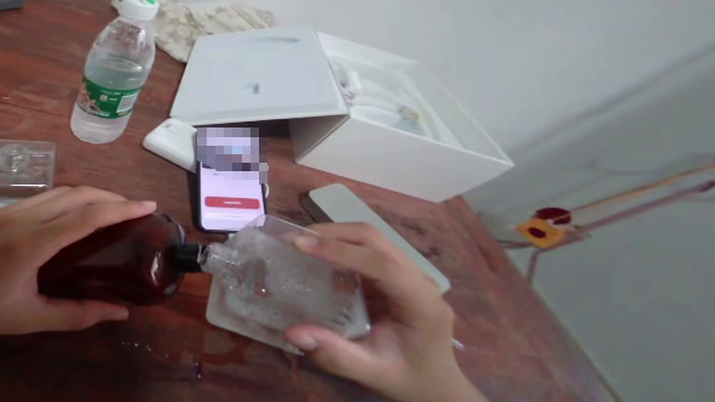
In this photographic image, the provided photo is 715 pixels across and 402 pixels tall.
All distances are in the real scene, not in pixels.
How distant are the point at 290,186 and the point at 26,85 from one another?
382 millimetres

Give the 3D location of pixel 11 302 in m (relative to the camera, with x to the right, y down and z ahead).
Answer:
(-0.178, 0.085, 0.184)

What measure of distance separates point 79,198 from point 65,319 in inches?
3.58

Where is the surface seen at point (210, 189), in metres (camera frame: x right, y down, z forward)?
(-0.137, -0.005, 0.394)

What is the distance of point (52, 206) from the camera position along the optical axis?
202mm

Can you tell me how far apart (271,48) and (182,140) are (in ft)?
0.93

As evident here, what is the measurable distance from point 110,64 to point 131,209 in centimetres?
18.4

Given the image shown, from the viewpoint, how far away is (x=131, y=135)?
40.2 cm

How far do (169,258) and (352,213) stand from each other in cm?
28.9

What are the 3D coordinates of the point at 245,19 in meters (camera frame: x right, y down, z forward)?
(-0.181, -0.478, 0.701)

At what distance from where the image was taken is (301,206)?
49.8cm

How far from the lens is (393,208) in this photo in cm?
59.8

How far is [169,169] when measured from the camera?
404mm

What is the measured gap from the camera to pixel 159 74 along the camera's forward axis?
1.638 ft

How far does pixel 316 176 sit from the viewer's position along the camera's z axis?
21.45 inches

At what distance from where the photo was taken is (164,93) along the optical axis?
47.0 centimetres

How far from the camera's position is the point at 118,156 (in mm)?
376

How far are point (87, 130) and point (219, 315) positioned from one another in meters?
0.28
